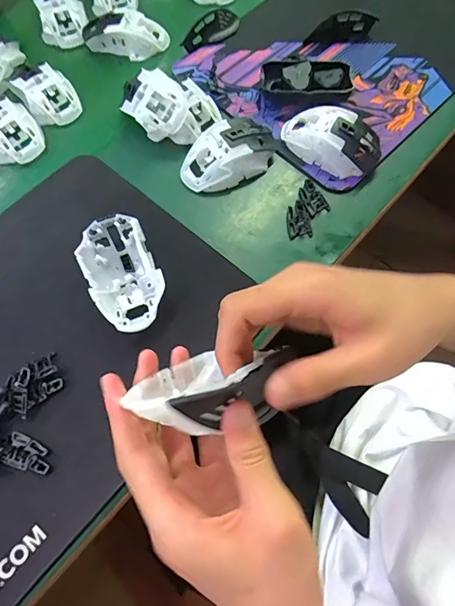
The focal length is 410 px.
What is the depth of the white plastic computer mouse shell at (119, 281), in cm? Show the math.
Edges: (95, 220), (146, 329)
True size ≈ 11.9 cm
Apparent size = √((146 - 95)² + (329 - 220)²) = 120 px
Depth = focal length × true size / apparent size = 410 × 11.9 / 120 = 40.7 cm
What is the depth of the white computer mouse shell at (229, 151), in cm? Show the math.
Edges: (180, 177), (272, 134)
True size ≈ 11.7 cm
Apparent size = √((272 - 180)² + (177 - 134)²) = 102 px
Depth = focal length × true size / apparent size = 410 × 11.7 / 102 = 47.0 cm
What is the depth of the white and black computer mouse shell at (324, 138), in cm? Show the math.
Edges: (287, 121), (377, 165)
True size ≈ 11.7 cm
Apparent size = √((377 - 287)² + (165 - 121)²) = 100 px
Depth = focal length × true size / apparent size = 410 × 11.7 / 100 = 48.0 cm
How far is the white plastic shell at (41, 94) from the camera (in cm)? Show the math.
Edges: (23, 66), (71, 123)
True size ≈ 9.4 cm
Apparent size = √((71 - 23)² + (123 - 66)²) = 75 px
Depth = focal length × true size / apparent size = 410 × 9.4 / 75 = 51.4 cm
